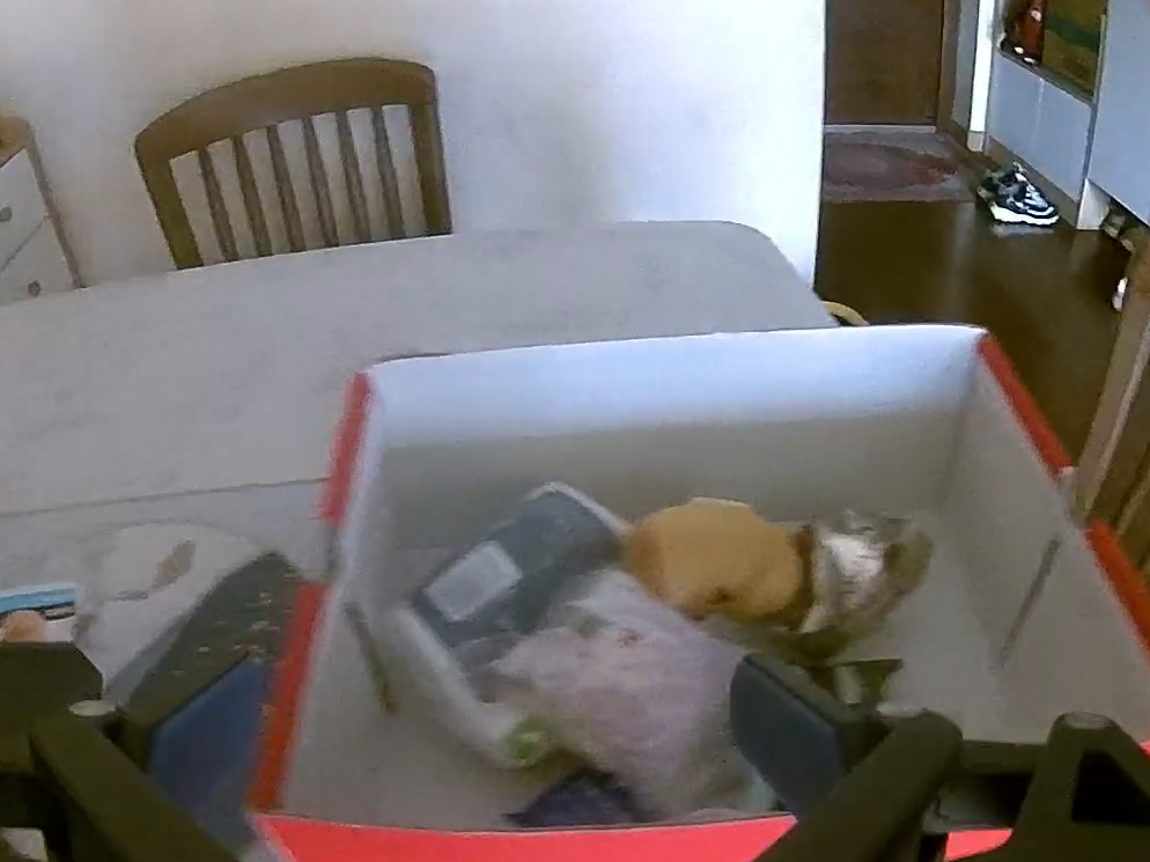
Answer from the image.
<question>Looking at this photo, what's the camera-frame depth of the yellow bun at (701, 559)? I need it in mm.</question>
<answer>309 mm</answer>
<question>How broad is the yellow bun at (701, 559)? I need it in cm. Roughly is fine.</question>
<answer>4 cm</answer>
